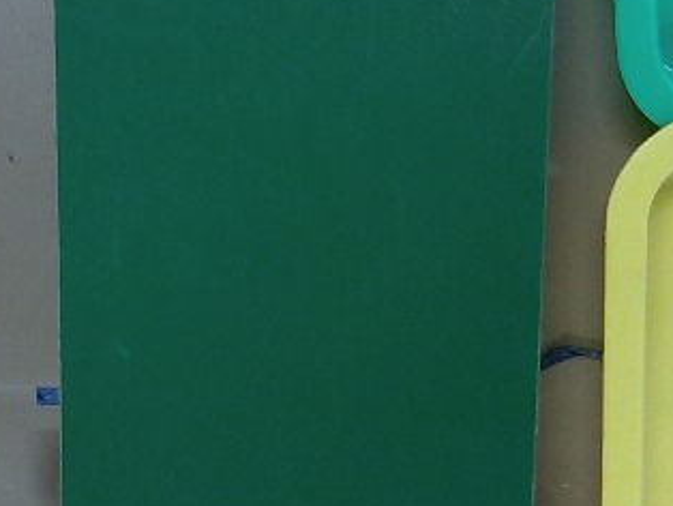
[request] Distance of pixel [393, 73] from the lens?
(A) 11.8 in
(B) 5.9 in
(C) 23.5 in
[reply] (A) 11.8 in
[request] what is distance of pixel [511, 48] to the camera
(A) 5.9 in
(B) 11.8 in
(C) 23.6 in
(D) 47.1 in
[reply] (B) 11.8 in
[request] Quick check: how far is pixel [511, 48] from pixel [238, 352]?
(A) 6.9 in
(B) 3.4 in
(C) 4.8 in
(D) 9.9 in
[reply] (C) 4.8 in
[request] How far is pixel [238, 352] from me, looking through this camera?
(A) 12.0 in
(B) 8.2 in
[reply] (A) 12.0 in
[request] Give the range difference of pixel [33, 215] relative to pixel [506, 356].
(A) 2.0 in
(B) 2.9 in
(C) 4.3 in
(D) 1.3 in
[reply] (A) 2.0 in
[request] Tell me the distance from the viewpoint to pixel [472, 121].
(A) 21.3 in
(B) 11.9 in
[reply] (B) 11.9 in
